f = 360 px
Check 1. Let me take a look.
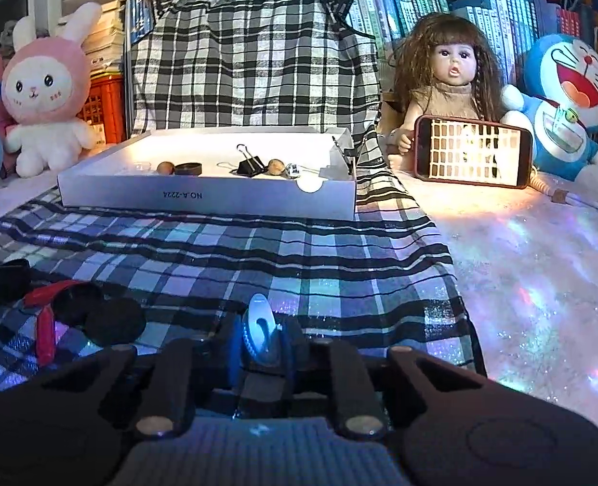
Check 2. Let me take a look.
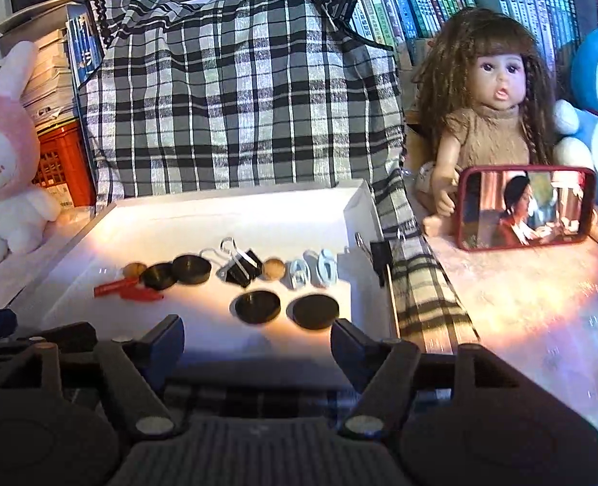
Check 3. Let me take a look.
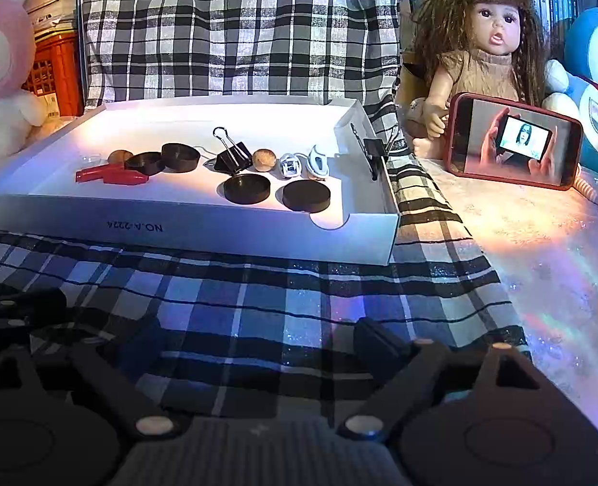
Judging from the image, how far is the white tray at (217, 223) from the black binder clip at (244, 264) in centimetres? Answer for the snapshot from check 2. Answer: Straight line: 9.9 cm.
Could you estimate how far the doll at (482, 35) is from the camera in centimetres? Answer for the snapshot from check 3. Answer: Close to 29.7 cm.
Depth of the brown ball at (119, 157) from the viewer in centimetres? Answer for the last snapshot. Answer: Around 28.4 cm.
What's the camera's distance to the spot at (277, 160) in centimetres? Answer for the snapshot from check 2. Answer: Depth: 38.6 cm.
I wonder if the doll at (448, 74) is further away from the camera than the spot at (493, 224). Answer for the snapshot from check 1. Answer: yes
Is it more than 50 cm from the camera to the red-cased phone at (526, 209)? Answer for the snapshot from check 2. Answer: no
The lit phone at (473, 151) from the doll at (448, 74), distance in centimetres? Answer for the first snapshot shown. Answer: Roughly 11.4 cm.
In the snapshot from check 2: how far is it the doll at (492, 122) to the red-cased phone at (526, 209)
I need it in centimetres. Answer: About 10.1 cm, straight-line.
